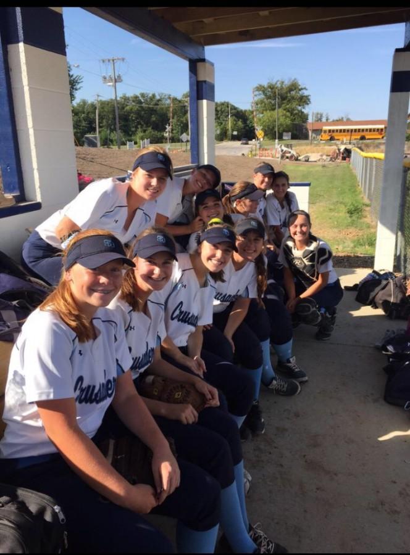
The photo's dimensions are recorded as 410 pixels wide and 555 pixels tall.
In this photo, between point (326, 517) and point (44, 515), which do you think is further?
point (326, 517)

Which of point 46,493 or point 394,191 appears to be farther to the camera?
point 394,191

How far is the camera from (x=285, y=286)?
174 inches

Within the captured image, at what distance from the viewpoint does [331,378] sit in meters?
3.74

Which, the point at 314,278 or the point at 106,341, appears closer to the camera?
the point at 106,341

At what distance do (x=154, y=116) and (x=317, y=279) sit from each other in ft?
217

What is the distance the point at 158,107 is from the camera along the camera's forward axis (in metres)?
66.6

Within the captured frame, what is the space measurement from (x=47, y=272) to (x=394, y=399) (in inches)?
102

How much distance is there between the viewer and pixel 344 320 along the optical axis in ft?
16.3

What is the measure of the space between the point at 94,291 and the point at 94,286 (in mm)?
23

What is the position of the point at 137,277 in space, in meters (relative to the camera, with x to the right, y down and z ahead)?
(-0.33, 0.00, 2.19)

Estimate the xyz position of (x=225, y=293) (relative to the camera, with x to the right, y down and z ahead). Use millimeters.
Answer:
(151, 119, 3283)

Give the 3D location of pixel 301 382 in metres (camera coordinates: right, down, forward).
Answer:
(0.79, 0.86, 3.66)

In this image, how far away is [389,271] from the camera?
5.96 meters

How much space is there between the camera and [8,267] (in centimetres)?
280

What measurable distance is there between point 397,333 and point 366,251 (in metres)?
4.29

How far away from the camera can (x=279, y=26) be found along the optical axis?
6195mm

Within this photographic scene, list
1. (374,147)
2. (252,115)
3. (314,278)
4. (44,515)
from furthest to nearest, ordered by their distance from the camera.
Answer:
(252,115) > (374,147) > (314,278) > (44,515)

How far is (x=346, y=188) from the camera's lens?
19.0 m

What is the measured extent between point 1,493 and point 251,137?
82.1m

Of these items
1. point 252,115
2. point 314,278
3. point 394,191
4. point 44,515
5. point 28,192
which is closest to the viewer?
point 44,515

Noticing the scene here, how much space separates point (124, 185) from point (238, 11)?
3.63 metres

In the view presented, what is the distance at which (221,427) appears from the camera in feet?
7.11
